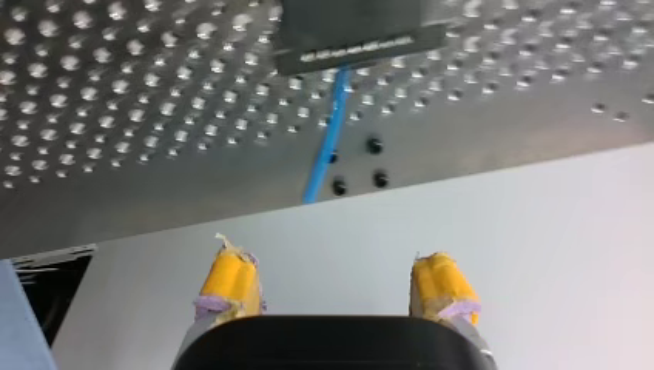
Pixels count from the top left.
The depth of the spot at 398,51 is 25.9cm.
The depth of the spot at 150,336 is 83.5cm.
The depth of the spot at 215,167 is 31.2cm.
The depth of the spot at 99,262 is 96.5cm.
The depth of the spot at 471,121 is 29.1cm.
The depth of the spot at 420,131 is 29.6cm.
